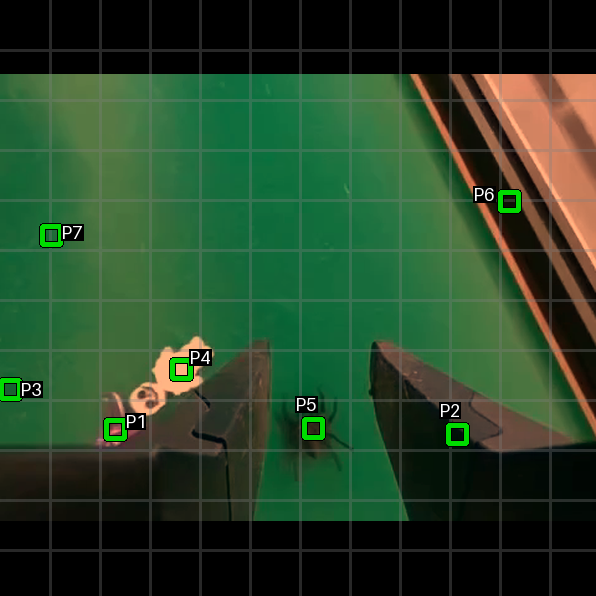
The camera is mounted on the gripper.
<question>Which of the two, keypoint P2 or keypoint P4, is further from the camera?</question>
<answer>keypoint P4</answer>
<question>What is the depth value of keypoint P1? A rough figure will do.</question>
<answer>16 cm</answer>
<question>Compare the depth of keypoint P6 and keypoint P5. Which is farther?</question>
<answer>keypoint P6</answer>
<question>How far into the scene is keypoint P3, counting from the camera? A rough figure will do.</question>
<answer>16 cm</answer>
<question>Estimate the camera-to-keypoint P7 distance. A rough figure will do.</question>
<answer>18 cm</answer>
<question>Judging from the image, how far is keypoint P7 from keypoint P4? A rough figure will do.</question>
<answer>9 cm</answer>
